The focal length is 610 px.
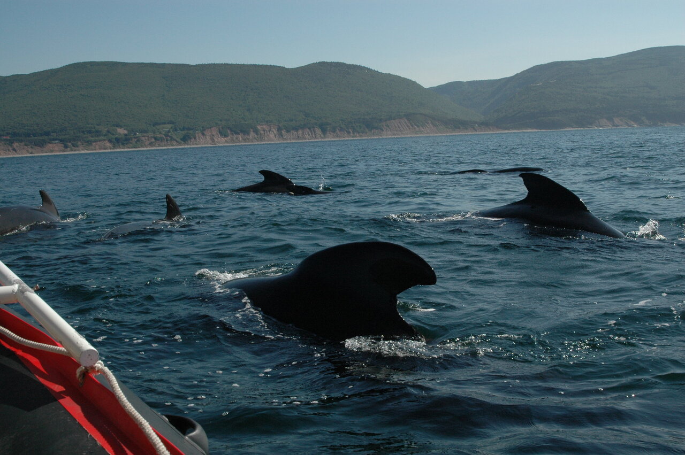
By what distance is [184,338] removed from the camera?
6.91 meters

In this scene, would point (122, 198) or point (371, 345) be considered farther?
point (122, 198)

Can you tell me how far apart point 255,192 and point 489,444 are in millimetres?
20649

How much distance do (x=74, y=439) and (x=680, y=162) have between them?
35807 millimetres

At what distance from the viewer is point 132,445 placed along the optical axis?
2.84 meters

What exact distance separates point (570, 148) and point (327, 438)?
5903 cm

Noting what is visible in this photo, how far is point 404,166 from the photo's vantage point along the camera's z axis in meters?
41.1

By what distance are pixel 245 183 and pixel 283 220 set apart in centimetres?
1567

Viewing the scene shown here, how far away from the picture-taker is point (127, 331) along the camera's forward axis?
7.28m

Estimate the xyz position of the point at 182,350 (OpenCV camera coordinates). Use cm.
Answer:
(-172, 132, 657)

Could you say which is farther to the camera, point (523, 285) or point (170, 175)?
point (170, 175)

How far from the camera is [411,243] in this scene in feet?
41.5

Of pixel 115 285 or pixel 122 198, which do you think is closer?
pixel 115 285

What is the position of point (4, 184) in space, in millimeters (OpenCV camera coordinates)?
(-22253, -2850, 40312)

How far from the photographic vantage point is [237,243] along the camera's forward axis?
531 inches

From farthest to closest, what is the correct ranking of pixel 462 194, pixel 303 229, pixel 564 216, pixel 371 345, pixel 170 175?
pixel 170 175, pixel 462 194, pixel 303 229, pixel 564 216, pixel 371 345

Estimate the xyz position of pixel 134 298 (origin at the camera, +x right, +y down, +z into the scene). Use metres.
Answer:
(-3.00, 1.03, 8.84)

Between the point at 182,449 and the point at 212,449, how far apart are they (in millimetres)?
1625

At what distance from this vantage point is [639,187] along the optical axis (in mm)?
21656

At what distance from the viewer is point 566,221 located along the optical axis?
492 inches

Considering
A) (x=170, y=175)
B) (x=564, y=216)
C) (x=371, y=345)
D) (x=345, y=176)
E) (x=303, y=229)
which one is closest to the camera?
(x=371, y=345)

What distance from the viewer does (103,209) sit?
845 inches

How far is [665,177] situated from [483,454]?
24.3 metres
